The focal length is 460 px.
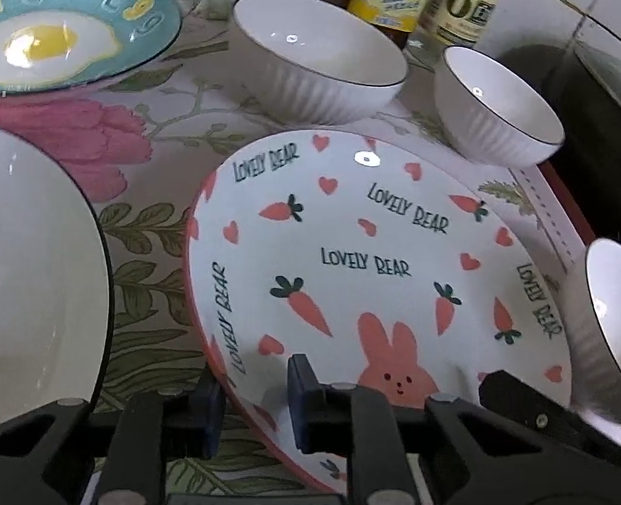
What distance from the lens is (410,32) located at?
0.400 meters

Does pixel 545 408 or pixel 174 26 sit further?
pixel 174 26

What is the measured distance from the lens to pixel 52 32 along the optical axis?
0.270m

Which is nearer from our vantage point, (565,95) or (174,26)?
(174,26)

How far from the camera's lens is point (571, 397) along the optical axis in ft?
0.733

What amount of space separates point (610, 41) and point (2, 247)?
2.435 ft

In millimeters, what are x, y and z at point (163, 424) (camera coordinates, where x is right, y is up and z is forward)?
(-29, -35, 84)

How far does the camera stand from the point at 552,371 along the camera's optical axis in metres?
0.204

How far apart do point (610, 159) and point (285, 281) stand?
359mm

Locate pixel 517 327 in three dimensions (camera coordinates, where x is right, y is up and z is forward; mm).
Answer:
(112, -39, 226)

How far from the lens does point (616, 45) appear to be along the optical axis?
0.519 metres

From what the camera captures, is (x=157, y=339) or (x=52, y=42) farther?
(x=52, y=42)

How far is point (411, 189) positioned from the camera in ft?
0.839

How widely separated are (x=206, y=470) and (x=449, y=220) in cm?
18.4

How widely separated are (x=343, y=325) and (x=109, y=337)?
10.3cm

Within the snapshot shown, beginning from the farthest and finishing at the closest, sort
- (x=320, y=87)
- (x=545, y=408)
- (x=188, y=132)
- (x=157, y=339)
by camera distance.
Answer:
(x=188, y=132)
(x=320, y=87)
(x=157, y=339)
(x=545, y=408)

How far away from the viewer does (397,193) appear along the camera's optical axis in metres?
0.254

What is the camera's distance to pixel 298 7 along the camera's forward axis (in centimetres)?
29.6

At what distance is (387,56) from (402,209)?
0.119 meters

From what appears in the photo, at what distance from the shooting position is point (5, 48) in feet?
0.810

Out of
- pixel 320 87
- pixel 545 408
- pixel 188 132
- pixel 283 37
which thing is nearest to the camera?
pixel 545 408

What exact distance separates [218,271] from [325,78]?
12.1 centimetres

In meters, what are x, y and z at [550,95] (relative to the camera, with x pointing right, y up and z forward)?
(0.266, 0.169, 0.431)
